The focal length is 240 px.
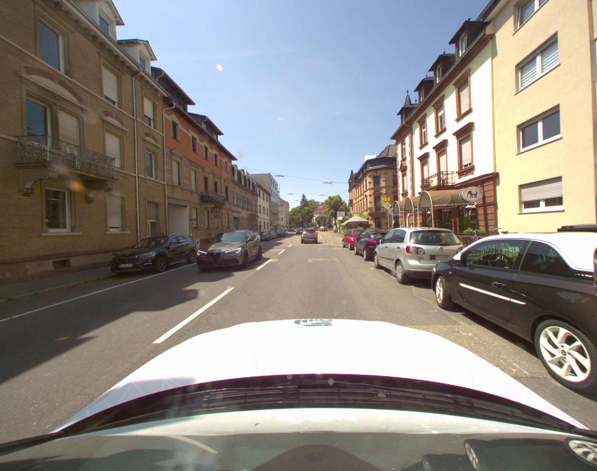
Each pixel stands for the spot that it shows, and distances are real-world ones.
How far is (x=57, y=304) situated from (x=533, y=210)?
16.7 metres

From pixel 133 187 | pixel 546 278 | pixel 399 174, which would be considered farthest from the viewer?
pixel 399 174

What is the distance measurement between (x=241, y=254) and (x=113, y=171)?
723cm

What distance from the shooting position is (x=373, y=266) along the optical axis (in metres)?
9.60

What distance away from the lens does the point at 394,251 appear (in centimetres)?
704

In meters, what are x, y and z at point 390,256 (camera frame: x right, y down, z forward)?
(2.88, 0.66, 7.38)

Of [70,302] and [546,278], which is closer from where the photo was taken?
[546,278]

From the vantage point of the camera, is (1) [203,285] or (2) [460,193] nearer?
(1) [203,285]

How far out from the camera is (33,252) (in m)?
9.32

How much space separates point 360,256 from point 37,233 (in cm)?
1346

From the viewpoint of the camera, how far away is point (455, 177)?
15.2 m

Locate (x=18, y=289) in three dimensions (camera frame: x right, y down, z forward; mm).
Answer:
(-8628, 1629, 7918)

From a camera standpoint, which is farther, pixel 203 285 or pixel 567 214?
pixel 567 214

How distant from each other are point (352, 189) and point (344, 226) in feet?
53.1

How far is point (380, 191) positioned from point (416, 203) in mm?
23683

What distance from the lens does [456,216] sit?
15.3 metres

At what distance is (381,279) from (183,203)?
1727 centimetres

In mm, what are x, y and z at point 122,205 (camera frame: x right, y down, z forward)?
(-9514, -1603, 13523)

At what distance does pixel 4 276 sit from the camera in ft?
27.5

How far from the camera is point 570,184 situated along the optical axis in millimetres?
8277

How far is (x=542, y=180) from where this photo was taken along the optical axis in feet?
31.0

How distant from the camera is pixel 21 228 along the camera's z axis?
8.92m

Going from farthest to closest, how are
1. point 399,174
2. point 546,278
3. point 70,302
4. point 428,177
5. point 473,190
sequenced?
point 399,174 → point 428,177 → point 473,190 → point 70,302 → point 546,278
